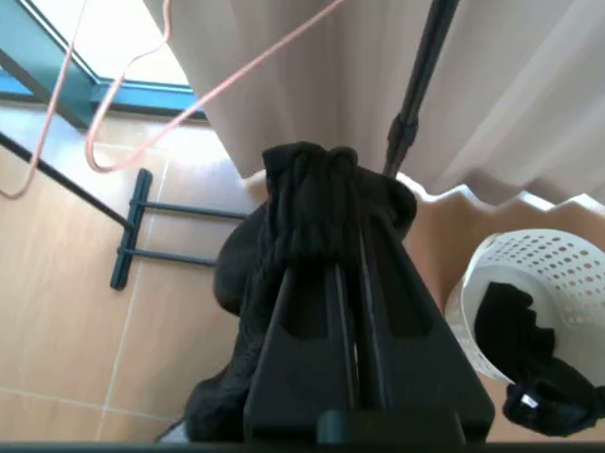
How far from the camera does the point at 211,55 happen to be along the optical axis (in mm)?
845

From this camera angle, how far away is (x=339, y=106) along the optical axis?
1012 millimetres

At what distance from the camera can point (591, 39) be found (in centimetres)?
63.7

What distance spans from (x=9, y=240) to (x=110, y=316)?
46.4 cm

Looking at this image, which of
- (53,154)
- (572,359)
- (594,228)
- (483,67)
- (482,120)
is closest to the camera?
(483,67)

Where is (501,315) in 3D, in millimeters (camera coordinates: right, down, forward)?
(600, 267, 1214)

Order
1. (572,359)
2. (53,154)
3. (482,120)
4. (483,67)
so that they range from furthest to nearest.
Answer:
(53,154) → (572,359) → (482,120) → (483,67)

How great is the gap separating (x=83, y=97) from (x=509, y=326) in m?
1.59

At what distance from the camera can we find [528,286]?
1217 mm

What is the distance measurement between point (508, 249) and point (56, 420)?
1.41 metres

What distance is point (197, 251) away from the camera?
4.473ft

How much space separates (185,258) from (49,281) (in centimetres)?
46.7

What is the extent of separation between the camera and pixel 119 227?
140.5 centimetres

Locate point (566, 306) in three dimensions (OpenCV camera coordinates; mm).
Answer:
(754, 228, 1140)

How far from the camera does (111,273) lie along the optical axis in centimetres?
136.4

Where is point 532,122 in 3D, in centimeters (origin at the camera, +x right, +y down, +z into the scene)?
(51.0, -23.0, 88.8)

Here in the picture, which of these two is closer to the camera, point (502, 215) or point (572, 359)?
point (572, 359)

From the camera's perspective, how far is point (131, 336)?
51.46 inches

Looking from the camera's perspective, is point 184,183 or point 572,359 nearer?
point 572,359

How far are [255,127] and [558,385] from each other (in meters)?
0.96

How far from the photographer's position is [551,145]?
36.14 inches

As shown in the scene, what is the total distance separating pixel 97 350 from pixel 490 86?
1.31 m

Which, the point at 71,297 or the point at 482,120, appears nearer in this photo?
the point at 482,120
